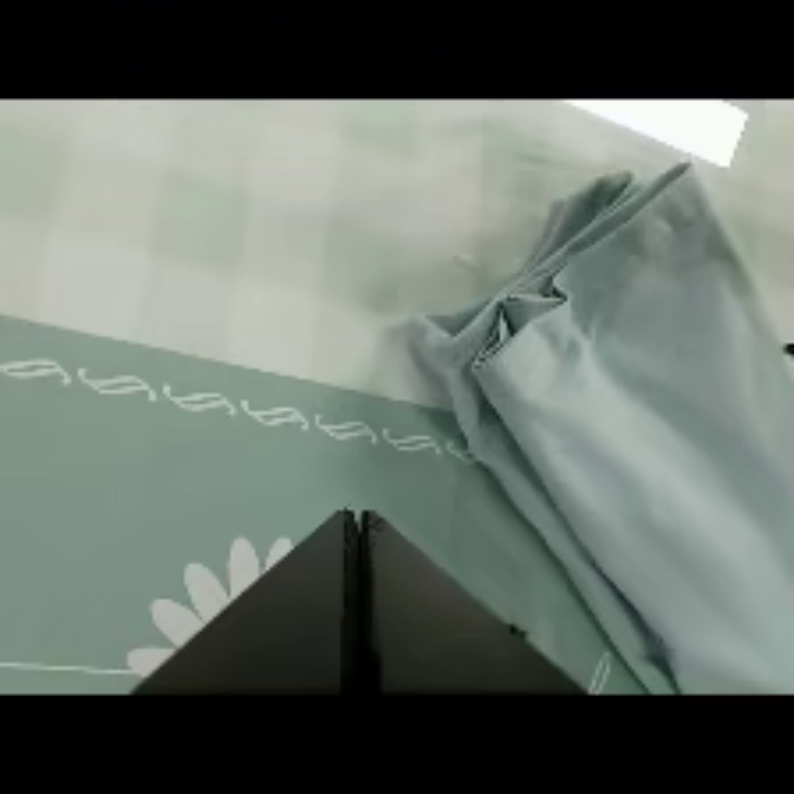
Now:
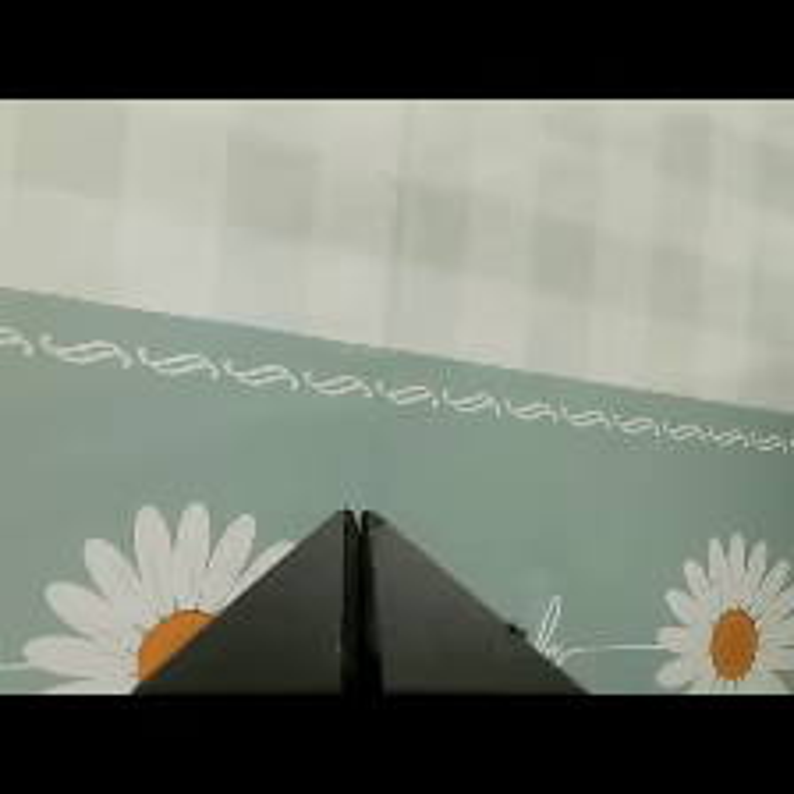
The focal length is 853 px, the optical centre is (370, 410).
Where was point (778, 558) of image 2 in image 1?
out of view
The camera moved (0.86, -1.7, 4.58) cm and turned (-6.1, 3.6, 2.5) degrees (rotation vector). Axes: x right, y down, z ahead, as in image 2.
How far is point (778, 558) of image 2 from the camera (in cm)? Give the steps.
Same point in image 1: out of view, so can't triangulate
Depth by eye ≈ 48.5 cm
